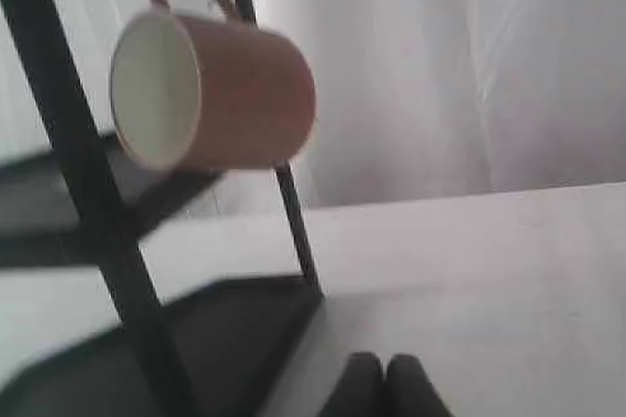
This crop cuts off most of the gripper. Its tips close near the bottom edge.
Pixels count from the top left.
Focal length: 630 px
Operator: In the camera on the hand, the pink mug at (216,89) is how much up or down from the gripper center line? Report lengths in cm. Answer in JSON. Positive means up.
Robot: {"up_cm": 2.9}
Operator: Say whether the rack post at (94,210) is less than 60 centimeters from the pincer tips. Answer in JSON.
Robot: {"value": true}
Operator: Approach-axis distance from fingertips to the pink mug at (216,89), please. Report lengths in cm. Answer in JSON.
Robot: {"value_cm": 23.2}
